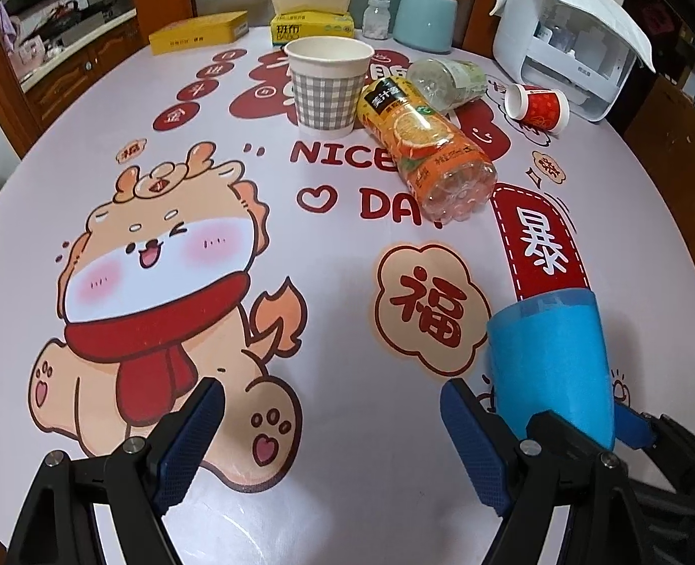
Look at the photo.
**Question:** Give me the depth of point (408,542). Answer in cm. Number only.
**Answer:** 12.2

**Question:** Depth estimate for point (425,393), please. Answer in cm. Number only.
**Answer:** 16.5

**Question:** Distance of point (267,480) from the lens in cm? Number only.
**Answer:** 13.3

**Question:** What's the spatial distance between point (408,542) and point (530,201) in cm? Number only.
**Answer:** 29.6

